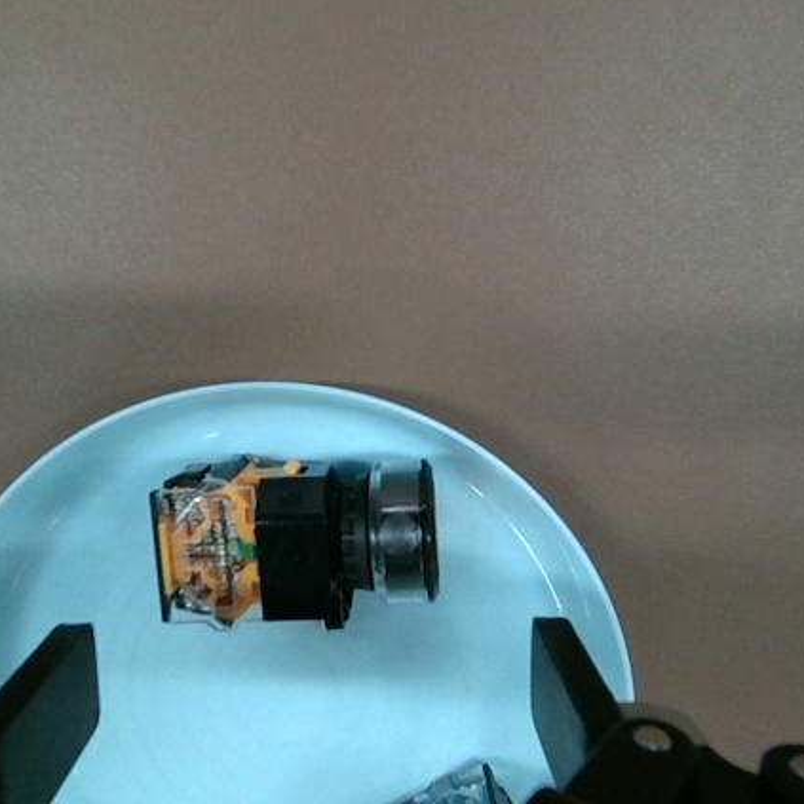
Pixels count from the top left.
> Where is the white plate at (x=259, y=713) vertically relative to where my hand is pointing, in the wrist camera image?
4.3 cm down
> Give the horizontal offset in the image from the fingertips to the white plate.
2.0 cm left
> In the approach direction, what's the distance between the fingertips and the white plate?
4.0 cm
